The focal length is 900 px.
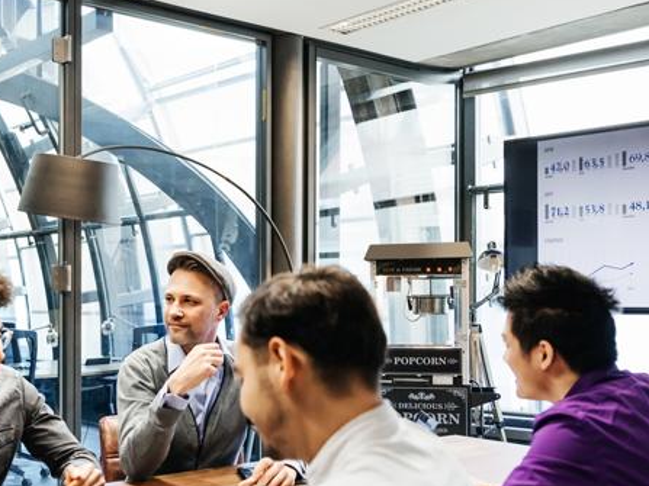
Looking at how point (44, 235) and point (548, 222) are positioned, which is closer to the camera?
point (44, 235)

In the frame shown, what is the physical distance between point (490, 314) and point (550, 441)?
4624 mm

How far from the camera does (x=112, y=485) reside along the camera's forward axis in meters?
2.42

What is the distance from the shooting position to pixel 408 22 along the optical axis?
5166 mm

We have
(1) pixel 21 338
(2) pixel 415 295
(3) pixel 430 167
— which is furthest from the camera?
(3) pixel 430 167

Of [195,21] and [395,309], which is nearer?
[195,21]

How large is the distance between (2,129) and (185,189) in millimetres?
1202

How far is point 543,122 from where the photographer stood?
6356 millimetres

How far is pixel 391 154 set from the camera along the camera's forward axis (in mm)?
6179

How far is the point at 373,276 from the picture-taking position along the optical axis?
5.09 m

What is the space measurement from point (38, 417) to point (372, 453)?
1.63 metres

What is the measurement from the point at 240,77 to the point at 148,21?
0.72 m

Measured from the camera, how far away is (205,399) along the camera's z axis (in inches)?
114

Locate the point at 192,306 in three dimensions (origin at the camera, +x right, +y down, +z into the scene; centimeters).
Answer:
(-44, 21, 292)

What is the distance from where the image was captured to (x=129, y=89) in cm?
478

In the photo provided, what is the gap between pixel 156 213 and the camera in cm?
503

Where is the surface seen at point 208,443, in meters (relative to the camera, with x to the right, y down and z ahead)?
(-0.38, 0.65, 2.86)

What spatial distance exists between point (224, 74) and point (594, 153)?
2137 mm

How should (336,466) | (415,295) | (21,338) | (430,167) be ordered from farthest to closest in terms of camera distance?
(430,167)
(415,295)
(21,338)
(336,466)

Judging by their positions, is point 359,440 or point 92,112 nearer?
point 359,440

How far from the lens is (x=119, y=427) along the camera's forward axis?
9.35ft

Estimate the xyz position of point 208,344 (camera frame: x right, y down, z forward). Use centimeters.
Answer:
(-36, 32, 275)

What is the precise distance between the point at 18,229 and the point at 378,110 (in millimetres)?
2645
